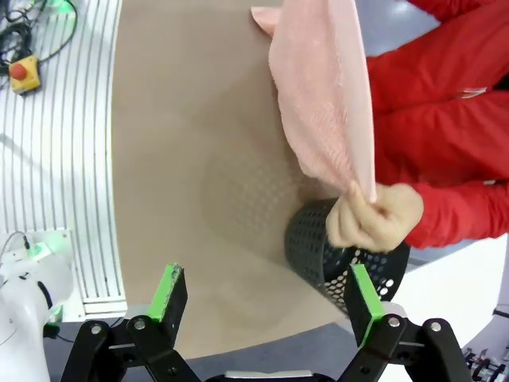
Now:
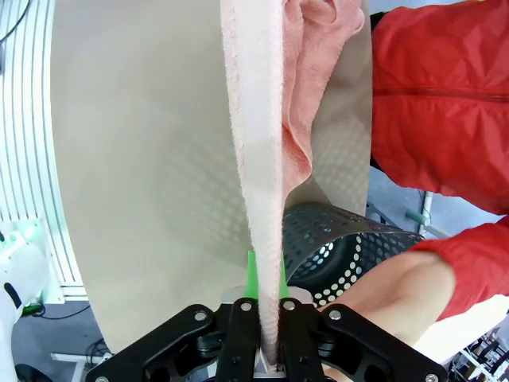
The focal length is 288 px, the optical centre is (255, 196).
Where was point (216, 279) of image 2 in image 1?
[249, 273]
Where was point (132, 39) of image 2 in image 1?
[184, 70]
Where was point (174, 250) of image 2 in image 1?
[214, 245]
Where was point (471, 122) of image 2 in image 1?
[431, 119]
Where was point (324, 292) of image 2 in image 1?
[339, 279]
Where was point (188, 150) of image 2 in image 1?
[228, 159]
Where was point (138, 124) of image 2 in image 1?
[189, 136]
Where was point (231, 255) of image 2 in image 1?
[261, 249]
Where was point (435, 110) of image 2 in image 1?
[404, 118]
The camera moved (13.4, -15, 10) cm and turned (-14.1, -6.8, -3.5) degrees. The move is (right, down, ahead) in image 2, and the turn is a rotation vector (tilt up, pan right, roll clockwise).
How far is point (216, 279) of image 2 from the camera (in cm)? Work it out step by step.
Same point in image 1: (249, 273)
Lens distortion: small
With the camera's turn undone = (249, 273) rotated by (14.1, 6.8, 3.5) degrees = (281, 201)
Parallax in y = 201 - 279 = -78 px
Pixels from centre = 201 - 196 = 5 px
Depth = (focal length · move down - pixels from centre · move ahead) / parallax = (288 · (-15) - 5 · 10) / (-78) = (-4320 - 50) / (-78) = -4370 / (-78) = 56.0 cm
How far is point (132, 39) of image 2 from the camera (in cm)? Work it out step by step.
Same point in image 1: (184, 70)
Lens distortion: too large to triangulate
Depth ≈ 39.4 cm
